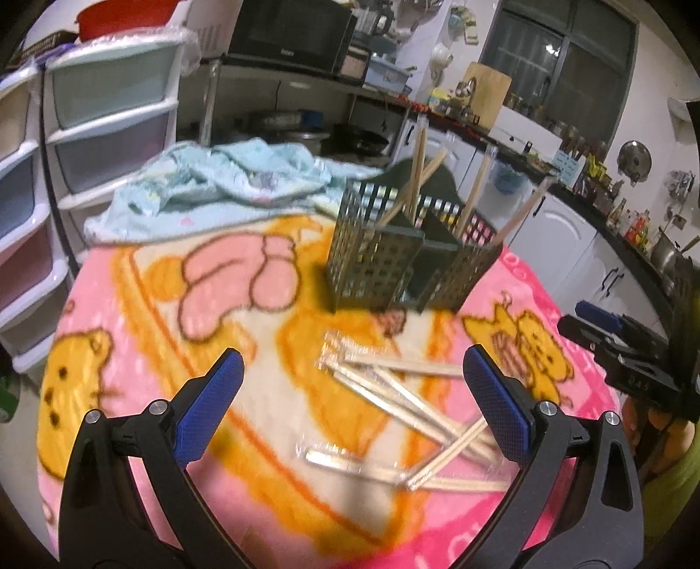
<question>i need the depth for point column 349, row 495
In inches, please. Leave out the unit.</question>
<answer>5.9</answer>
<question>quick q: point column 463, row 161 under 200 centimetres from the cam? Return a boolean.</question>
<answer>True</answer>
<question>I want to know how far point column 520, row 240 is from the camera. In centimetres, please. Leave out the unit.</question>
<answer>127.6</answer>
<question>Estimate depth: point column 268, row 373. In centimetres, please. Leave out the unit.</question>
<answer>21.1</answer>
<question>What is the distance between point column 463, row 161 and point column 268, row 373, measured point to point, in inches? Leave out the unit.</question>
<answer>57.0</answer>
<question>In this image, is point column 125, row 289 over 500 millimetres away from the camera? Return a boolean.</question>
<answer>False</answer>
